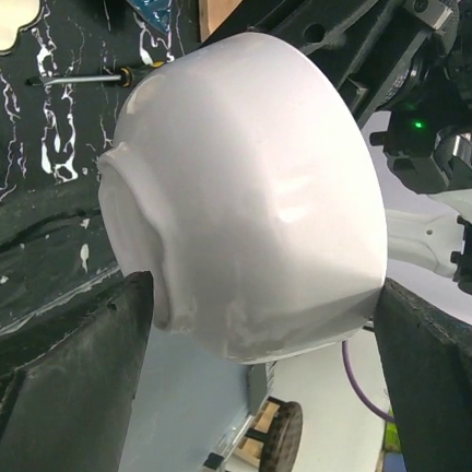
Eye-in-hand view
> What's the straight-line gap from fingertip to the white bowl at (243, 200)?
Estimated at 0.04 m.
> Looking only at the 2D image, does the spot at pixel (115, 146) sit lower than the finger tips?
No.
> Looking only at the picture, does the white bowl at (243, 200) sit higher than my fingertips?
Yes.
